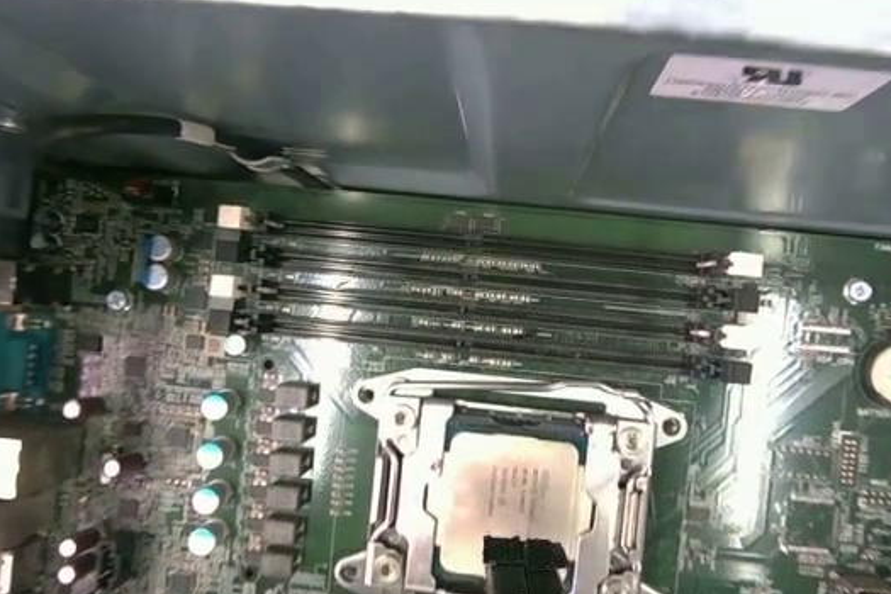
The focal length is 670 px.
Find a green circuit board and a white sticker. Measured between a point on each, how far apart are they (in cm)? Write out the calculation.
Green circuit board: at (806, 484), depth: about 20.7 cm
White sticker: at (791, 85), depth: about 9.7 cm
Difference across the image: about 10.3 cm
Depth difference = 20.7 - 9.7 = 11.0 cm
Distance = sqrt(difference across the image^2 + depth difference^2) = sqrt(10.3^2 + 11.0^2) = 15.1 cm
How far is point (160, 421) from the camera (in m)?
0.21
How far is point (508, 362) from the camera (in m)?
0.21
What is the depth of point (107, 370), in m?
0.22
